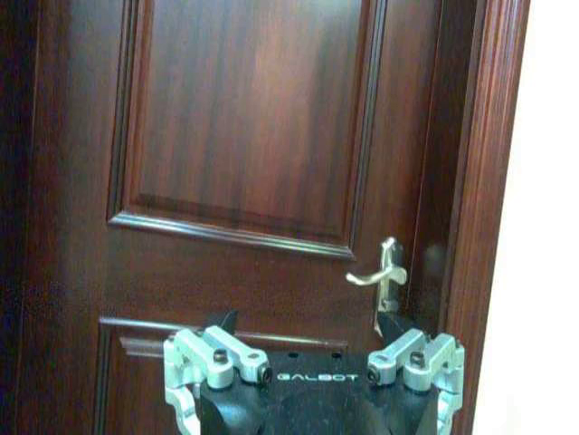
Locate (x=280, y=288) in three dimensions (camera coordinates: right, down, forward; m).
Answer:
(-0.024, 0.096, 0.560)

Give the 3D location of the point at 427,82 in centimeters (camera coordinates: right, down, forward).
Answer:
(26.6, -20.6, 58.5)

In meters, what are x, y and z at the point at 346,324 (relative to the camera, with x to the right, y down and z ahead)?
(0.106, 0.153, 0.584)

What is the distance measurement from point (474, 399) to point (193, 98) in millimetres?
613

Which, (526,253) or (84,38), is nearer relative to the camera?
(84,38)

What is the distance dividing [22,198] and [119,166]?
143 millimetres

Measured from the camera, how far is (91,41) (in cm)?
48.6

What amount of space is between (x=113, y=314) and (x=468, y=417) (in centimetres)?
61.7

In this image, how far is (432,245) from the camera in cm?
53.9

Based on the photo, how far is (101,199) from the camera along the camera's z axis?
50.2cm

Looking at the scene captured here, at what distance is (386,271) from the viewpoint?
0.54 m

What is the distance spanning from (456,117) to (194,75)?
46.4cm

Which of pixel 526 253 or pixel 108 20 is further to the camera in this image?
pixel 526 253

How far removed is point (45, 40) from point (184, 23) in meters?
0.21

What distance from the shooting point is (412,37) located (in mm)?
575

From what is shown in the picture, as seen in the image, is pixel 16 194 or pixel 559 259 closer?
pixel 16 194

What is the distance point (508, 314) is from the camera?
531 mm

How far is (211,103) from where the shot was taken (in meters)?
0.53

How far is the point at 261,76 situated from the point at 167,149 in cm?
19.3

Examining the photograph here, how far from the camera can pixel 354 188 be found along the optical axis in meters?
0.57

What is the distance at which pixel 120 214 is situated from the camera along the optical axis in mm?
508
